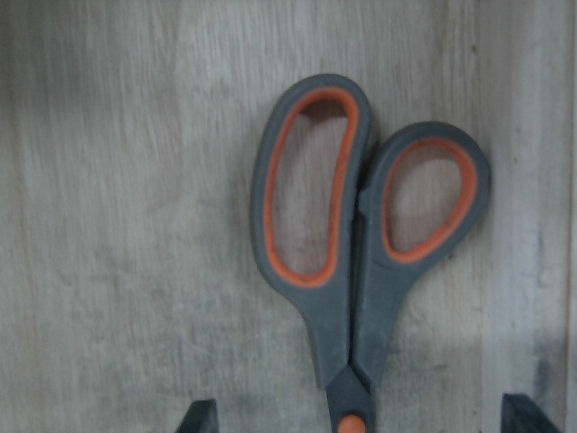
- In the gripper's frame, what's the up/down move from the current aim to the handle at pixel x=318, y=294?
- Up: 1.6 inches
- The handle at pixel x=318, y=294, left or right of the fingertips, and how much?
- Left: 0.5 inches
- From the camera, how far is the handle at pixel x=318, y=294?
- 6.1 inches
